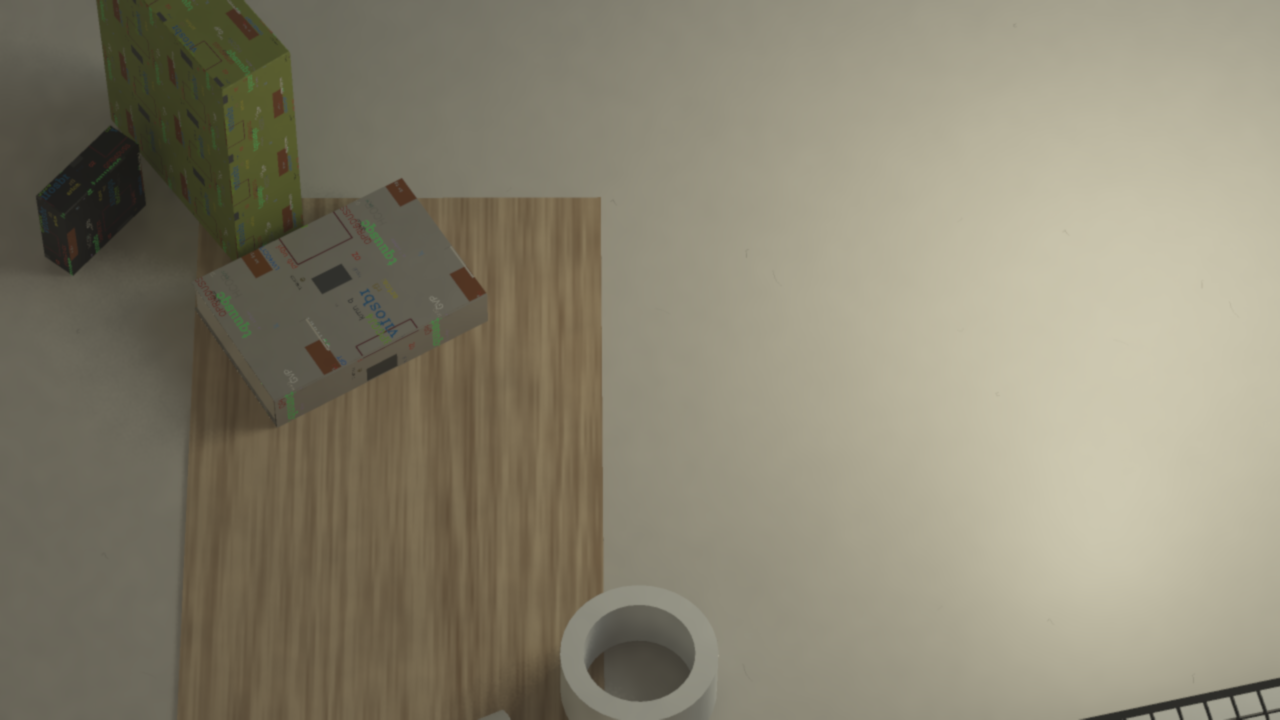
Between the box at <208, 111> and the book at <340, 302>, the distance is 0.2 meters.
From the lens, the box at <208, 111> is about 3.7 meters away.
Looking through the camera, the book at <340, 302> is about 3.8 meters away.
Looking through the camera, the spot at <386, 259> is about 3.8 meters away.
